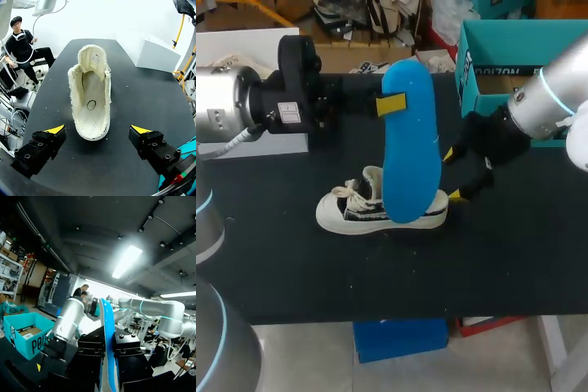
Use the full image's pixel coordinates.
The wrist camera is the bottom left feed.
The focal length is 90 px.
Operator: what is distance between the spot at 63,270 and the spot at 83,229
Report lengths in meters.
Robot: 3.084 m.
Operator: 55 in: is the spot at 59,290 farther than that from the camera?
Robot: Yes.
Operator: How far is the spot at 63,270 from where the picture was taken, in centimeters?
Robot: 461.3 cm.
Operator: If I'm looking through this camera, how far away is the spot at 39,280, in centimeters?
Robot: 358.4 cm.
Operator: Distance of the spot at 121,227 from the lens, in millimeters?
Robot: 1562 mm.
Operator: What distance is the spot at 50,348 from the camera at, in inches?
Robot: 8.9 in.
